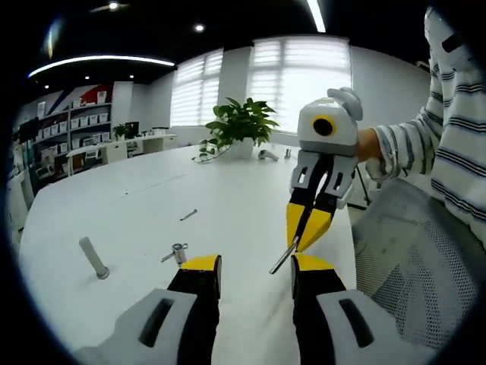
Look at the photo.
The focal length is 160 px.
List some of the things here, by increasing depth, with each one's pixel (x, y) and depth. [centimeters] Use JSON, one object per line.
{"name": "small metal cylinder", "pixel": [178, 249], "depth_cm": 15.2}
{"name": "green potted plant", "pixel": [237, 127], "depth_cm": 82.3}
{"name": "white window blind", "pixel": [289, 74], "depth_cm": 209.0}
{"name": "white desk", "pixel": [151, 144], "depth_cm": 300.9}
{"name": "white window blind", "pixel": [194, 94], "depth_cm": 306.6}

